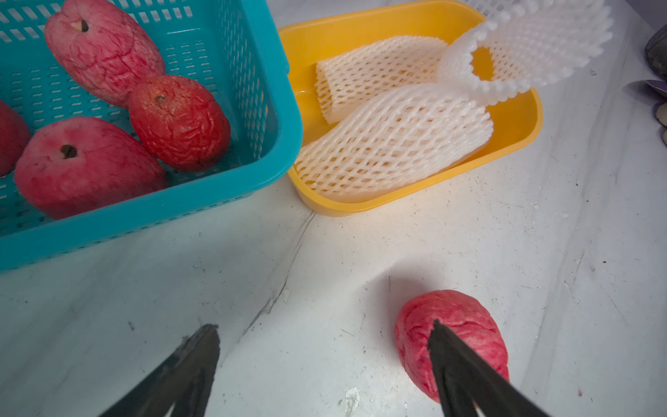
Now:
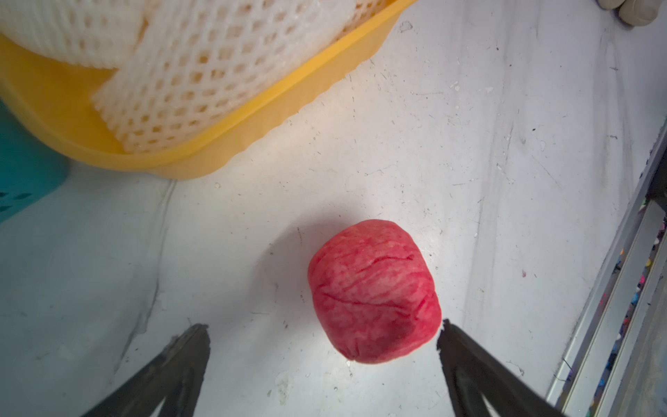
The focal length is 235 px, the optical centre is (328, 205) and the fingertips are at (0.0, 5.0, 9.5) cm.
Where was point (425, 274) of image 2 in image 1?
[503, 347]
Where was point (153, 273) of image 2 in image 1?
[285, 273]
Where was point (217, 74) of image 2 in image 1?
[386, 163]
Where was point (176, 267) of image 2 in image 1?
[300, 274]
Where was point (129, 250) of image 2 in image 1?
[274, 251]
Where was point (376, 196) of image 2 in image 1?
[454, 273]
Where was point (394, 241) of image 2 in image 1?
[481, 313]
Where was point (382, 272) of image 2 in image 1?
[472, 333]
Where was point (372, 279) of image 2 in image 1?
[463, 336]
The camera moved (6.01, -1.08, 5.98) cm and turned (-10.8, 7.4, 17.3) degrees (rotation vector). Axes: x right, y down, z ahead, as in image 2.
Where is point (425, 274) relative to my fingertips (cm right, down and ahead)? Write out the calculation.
Match in image 1: (503, 347)
Lens distortion: small
Without the rotation = (503, 347) rotated by (10.8, -7.4, -17.3) degrees = (473, 240)
Shift in x = 473 - 425 = 48 px
Pixels from centre = 473 - 328 = 145 px
Depth = (focal length × move right - pixels from centre × move ahead) / shift = (235 × 6.01 - 145 × 5.98) / 48 = (1412.35 - 867.1) / 48 = 545.25 / 48 = 11.4 cm
Right of the camera ≈ 4.7 cm
Down from the camera ≈ 3.1 cm
From the fingertips = (right, down, depth) - fingertips = (4.7, 3.1, 11.4) - (0.0, 5.0, 9.5) = (4.7, -1.9, 1.9) cm
Between the fingers? no
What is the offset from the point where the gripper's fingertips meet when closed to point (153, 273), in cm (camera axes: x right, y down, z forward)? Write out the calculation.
Match in image 1: (285, 273)
Lens distortion: small
Without the rotation = (285, 273) rotated by (10.8, -7.4, -17.3) degrees = (271, 243)
Shift in x = 271 - 153 = 118 px
Pixels from centre = 271 - 328 = -57 px
Depth = (focal length × move right - pixels from centre × move ahead) / shift = (235 × 6.01 - (-57) × 5.98) / 118 = (1412.35 - (-340.86)) / 118 = 1753.21 / 118 = 14.9 cm
Right of the camera ≈ -11.1 cm
Down from the camera ≈ 4.0 cm
From the fingertips = (right, down, depth) - fingertips = (-11.1, 4.0, 14.9) - (0.0, 5.0, 9.5) = (-11.1, -1.0, 5.4) cm
Between the fingers? no
